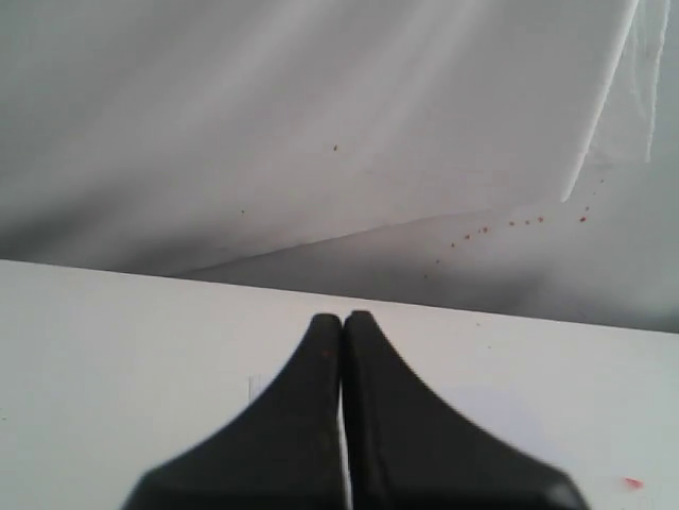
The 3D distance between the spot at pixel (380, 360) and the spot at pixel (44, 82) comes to 690 millimeters.
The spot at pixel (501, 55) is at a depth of 685 millimeters.
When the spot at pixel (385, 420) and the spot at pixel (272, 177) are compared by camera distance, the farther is the spot at pixel (272, 177).
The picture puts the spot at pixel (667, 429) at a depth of 620 millimeters.
